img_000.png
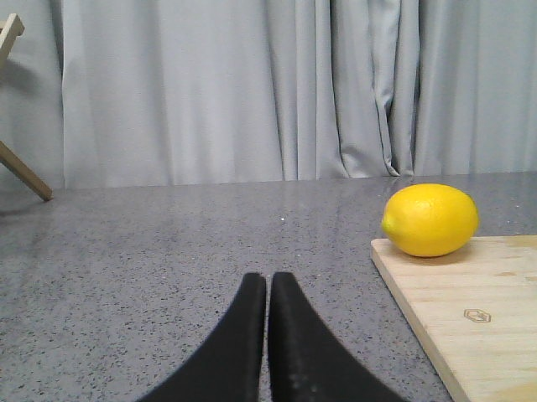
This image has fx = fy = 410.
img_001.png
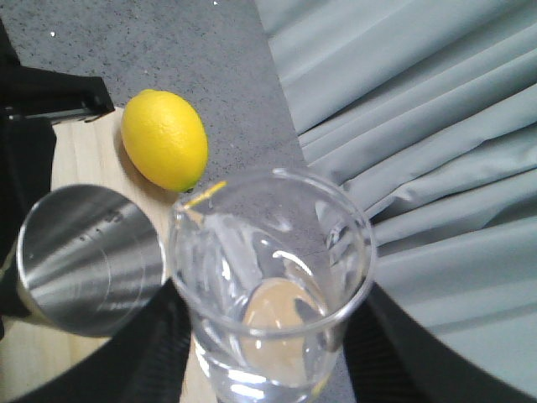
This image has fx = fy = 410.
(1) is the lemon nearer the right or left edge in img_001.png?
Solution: left
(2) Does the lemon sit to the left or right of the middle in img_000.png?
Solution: right
